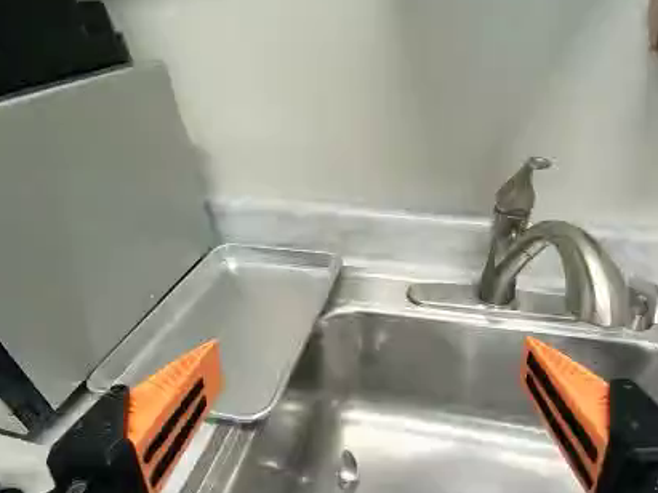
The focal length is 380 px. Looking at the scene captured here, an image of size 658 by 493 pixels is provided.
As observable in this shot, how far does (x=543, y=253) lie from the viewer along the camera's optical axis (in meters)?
0.577

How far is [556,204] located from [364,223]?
308 millimetres

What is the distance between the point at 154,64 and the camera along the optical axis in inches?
21.14

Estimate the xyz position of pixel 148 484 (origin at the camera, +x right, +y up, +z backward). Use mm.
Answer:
(-58, -77, -126)

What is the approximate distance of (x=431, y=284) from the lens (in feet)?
1.991

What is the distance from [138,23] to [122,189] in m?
0.279

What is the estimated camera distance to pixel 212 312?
593mm

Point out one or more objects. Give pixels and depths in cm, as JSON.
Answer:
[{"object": "sink", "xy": [404, 447], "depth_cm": 59.0}]

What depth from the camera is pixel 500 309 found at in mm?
533

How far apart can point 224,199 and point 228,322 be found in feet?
0.805

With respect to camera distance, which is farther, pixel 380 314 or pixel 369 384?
pixel 369 384

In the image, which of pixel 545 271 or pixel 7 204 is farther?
pixel 545 271

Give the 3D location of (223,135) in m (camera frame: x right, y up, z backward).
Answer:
(-0.173, 0.184, -0.665)

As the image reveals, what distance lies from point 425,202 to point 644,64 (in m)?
0.336

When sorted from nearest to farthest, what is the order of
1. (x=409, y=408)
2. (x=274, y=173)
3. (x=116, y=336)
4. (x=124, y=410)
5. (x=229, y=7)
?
(x=124, y=410) → (x=116, y=336) → (x=229, y=7) → (x=409, y=408) → (x=274, y=173)

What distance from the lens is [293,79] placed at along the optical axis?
583 mm

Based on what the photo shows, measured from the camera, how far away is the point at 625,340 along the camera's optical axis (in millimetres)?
481

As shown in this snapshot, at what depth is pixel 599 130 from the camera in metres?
0.496
